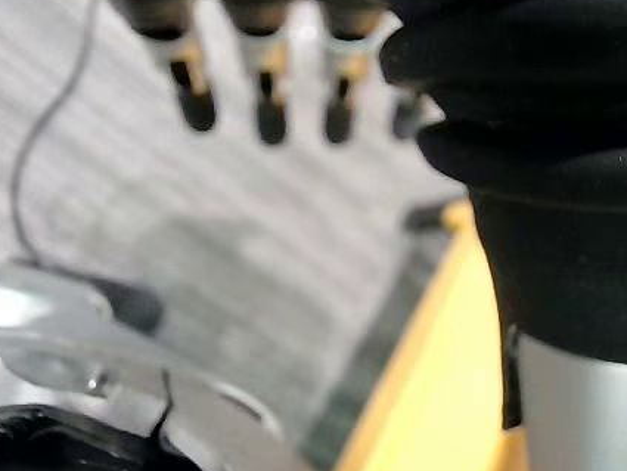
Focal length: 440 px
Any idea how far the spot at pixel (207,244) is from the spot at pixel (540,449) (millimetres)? About 531 millimetres, straight-line.
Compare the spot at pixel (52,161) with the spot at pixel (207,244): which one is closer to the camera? The spot at pixel (52,161) is closer to the camera.
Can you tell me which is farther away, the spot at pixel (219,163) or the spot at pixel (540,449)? The spot at pixel (219,163) is further.
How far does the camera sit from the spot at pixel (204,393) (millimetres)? Close to 161 millimetres.
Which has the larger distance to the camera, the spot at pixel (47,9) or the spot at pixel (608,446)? It's the spot at pixel (47,9).
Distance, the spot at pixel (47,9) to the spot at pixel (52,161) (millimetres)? Estimated: 179 millimetres.
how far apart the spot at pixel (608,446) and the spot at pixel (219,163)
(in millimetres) roughly 561 millimetres
